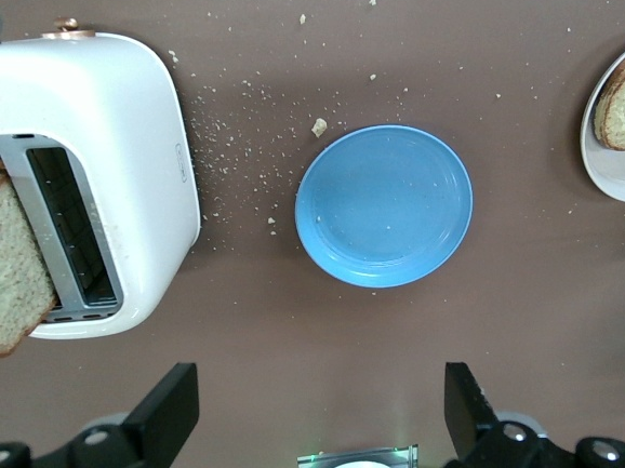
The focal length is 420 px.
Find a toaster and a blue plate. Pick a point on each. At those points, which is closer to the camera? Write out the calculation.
Toaster: pixel (94, 151), depth ≈ 27.5 cm
Blue plate: pixel (385, 200), depth ≈ 47.9 cm
Depths: 27.5 < 47.9
Closer: toaster
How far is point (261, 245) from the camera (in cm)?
49.6
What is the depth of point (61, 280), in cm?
31.6
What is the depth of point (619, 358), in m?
0.629
